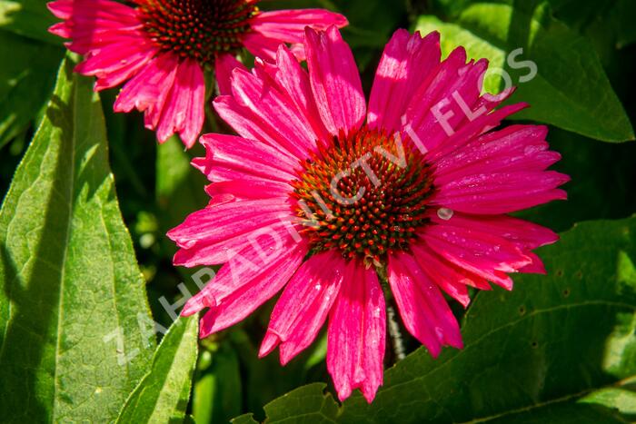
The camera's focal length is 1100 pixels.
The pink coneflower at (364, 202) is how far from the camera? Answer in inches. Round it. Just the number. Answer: 11
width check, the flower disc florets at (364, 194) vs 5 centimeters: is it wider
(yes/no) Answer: No.
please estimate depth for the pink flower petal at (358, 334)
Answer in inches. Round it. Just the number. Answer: 10
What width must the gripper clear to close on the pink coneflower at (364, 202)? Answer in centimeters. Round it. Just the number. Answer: 9
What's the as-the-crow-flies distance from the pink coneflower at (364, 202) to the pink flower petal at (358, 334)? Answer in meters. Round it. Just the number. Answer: 0.04
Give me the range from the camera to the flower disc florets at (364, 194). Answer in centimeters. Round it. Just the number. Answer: 27
